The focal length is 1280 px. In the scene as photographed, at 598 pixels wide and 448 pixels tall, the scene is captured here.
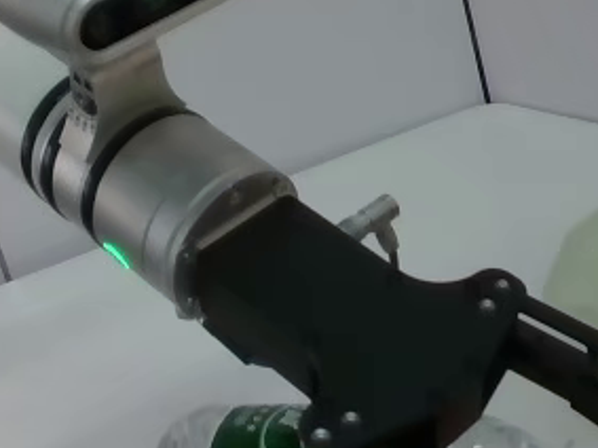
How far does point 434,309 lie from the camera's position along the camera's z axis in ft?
1.169

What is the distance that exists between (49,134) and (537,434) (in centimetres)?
24.5

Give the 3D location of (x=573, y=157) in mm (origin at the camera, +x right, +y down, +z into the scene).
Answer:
(185, -45, 853)

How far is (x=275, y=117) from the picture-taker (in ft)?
3.214

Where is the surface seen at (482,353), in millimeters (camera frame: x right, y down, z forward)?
(50, 35, 345)

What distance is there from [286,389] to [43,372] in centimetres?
17.2

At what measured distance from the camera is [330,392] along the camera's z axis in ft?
1.104

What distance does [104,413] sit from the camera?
0.670 m

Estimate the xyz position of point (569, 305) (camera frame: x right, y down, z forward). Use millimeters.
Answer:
(117, 35, 548)

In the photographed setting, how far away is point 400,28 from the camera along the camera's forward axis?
998 mm

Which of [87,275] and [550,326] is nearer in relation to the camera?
[550,326]

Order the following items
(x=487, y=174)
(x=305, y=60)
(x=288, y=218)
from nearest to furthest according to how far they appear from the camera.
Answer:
(x=288, y=218) → (x=487, y=174) → (x=305, y=60)

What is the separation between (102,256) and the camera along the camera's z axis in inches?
36.04

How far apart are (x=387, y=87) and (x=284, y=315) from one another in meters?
0.665

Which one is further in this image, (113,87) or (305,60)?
(305,60)

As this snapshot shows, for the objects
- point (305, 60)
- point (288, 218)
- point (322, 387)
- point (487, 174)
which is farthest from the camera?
point (305, 60)

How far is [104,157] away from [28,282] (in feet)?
1.695

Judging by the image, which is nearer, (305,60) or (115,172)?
(115,172)

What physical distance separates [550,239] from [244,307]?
0.398 meters

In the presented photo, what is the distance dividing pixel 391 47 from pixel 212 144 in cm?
61.7

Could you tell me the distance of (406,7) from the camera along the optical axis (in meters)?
0.996

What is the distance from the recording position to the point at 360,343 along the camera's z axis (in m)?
0.348

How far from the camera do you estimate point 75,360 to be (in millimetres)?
746
